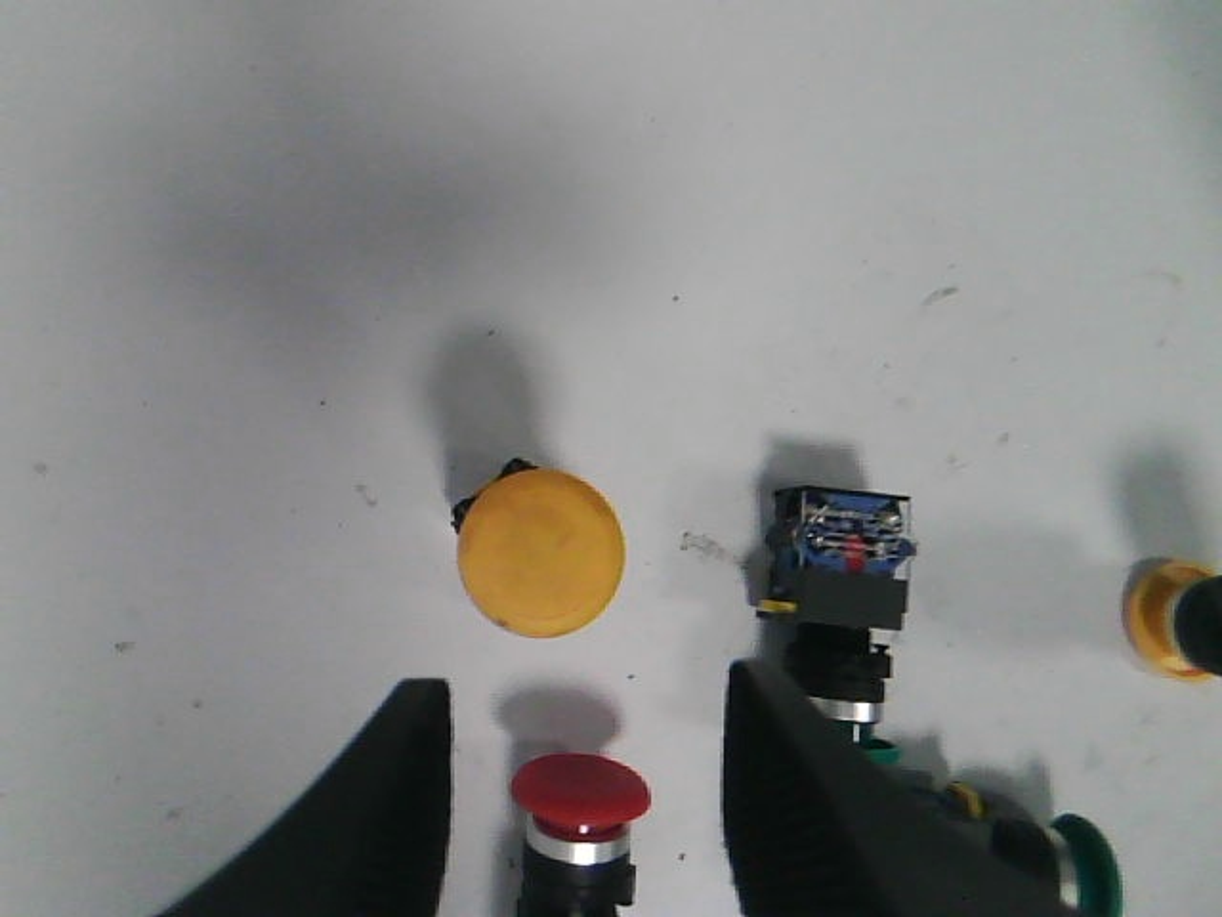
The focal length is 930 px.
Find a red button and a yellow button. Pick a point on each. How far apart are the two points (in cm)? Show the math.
Red button: pixel (579, 795), depth ~ 25.7 cm
Yellow button: pixel (541, 553), depth ~ 21.2 cm
Difference in the image plane ~ 7.3 cm
Depth difference = 25.7 - 21.2 = 4.5 cm
Straight-line distance = sqrt(difference in the image plane**2 + depth difference**2) = sqrt(7.3**2 + 4.5**2) = 8.6 cm
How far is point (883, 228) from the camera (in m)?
0.317
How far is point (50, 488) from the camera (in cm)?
26.1
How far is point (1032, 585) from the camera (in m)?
0.322
